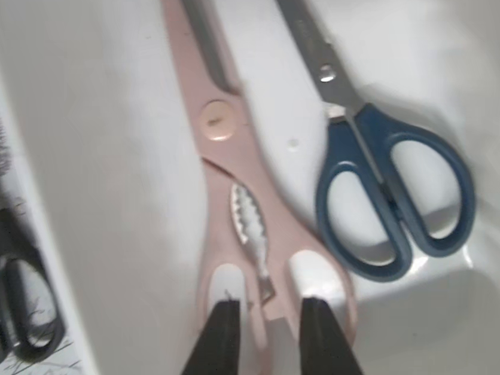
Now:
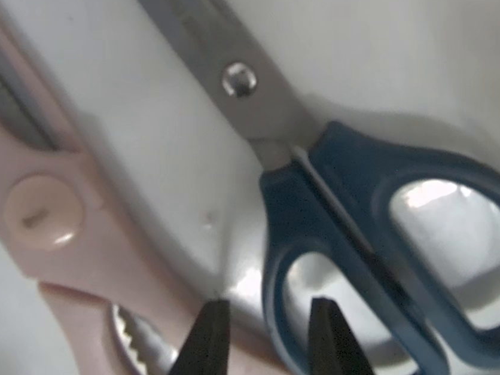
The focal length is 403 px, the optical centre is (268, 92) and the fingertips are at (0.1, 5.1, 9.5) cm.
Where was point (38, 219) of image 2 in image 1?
[216, 122]
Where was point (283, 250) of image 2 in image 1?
[332, 167]
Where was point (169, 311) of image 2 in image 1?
[266, 192]
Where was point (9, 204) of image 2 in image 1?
[204, 111]
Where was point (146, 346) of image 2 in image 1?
[244, 214]
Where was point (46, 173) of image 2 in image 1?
[224, 101]
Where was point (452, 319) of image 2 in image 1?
[418, 219]
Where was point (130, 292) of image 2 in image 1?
[248, 176]
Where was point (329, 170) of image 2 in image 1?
[363, 126]
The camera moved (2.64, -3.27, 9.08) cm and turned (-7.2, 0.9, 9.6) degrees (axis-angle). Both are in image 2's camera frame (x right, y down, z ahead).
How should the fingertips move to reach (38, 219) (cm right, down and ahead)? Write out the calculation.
In image 1: (216, 122)
Lens distortion: small
Without the rotation = (216, 122) rotated by (7.2, -0.9, -9.6) degrees = (211, 80)
Parallax in x = 211 - 38 = 173 px
Pixels from centre = 211 - 268 = -57 px
Depth = (focal length * move right - pixels from centre * move ahead) / parallax = (403 * 2.64 - (-57) * 9.08) / 173 = (1063.92 - (-517.56)) / 173 = 1581.48 / 173 = 9.1 cm
Right of the camera ≈ -5.2 cm
Down from the camera ≈ 2.7 cm
From the fingertips = (right, down, depth) - fingertips = (-5.2, 2.7, 9.1) - (0.1, 5.1, 9.5) = (-5.3, -2.4, -0.4) cm
If I closed now, would that point be between the fingertips? no
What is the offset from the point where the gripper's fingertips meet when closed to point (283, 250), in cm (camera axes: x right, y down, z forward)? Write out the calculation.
In image 1: (332, 167)
Lens distortion: small
Without the rotation = (332, 167) rotated by (7.2, -0.9, -9.6) degrees = (332, 105)
Parallax in y = 105 - 250 = -145 px
Pixels from centre = 105 - 92 = 13 px
Depth = (focal length * move down - pixels from centre * move ahead) / parallax = (403 * (-3.27) - 13 * 9.08) / (-145) = (-1317.81 - 118.04) / (-145) = -1435.85 / (-145) = 9.9 cm
Right of the camera ≈ 0.4 cm
Down from the camera ≈ 3.6 cm
From the fingertips = (right, down, depth) - fingertips = (0.4, 3.6, 9.9) - (0.1, 5.1, 9.5) = (0.3, -1.5, 0.4) cm
If I closed now, would that point be between the fingertips? maybe
